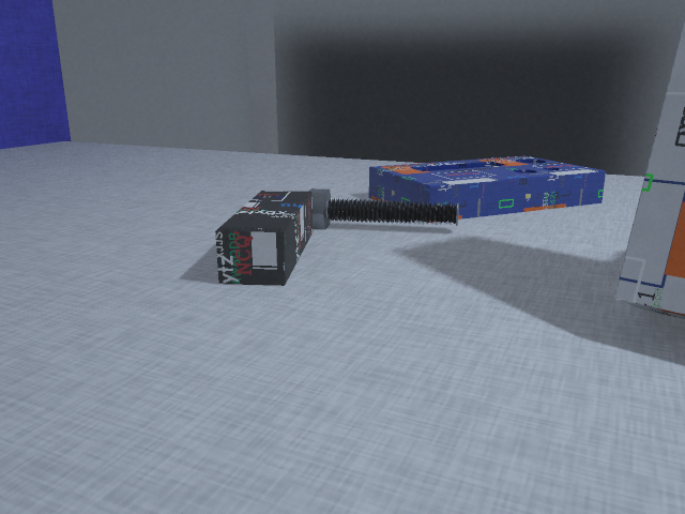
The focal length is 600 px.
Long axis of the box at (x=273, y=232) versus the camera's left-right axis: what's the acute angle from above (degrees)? 85
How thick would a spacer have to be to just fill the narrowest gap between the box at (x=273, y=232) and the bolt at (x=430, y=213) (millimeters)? 5
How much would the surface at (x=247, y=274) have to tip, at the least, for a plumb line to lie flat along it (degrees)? 0
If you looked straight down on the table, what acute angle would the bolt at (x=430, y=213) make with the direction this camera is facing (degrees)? 79
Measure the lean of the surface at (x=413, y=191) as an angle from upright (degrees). 0
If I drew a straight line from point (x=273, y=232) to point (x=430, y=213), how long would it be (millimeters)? 136
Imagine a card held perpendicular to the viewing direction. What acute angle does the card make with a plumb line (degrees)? 17
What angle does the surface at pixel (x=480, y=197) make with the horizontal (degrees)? 90
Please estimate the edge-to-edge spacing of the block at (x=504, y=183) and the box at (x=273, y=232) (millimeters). 85
